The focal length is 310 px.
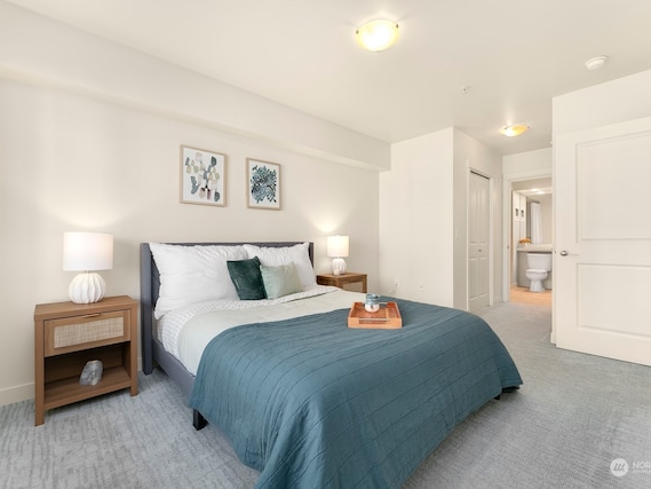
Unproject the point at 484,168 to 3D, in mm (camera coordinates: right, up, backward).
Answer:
(2459, 1164, -4771)

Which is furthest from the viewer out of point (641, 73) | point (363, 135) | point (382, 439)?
point (363, 135)

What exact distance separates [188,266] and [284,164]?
1.75 metres

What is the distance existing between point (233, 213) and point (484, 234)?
379cm

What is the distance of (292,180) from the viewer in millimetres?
3835

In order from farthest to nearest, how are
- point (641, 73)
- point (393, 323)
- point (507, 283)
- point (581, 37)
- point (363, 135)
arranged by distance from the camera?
1. point (507, 283)
2. point (363, 135)
3. point (641, 73)
4. point (581, 37)
5. point (393, 323)

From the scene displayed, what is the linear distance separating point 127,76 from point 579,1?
10.3 ft

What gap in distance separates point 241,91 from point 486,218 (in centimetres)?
400

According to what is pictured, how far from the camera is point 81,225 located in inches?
96.6

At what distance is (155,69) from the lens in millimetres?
2578

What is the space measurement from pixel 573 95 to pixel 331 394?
146 inches

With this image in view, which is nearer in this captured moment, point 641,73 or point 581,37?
point 581,37

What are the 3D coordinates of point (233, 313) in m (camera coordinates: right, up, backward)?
(-0.62, -0.46, -2.14)

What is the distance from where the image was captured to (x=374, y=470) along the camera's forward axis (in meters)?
1.18

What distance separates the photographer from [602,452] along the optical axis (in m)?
1.57

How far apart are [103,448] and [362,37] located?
116 inches

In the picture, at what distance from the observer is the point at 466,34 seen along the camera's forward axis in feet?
7.29

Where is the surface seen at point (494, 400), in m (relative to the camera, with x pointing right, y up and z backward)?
(1.15, -1.06, -2.10)

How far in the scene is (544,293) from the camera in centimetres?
622

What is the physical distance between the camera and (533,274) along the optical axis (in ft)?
20.9

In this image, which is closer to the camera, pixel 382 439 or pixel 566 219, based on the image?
pixel 382 439

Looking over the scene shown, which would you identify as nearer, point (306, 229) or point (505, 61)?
point (505, 61)

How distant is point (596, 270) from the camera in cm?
284
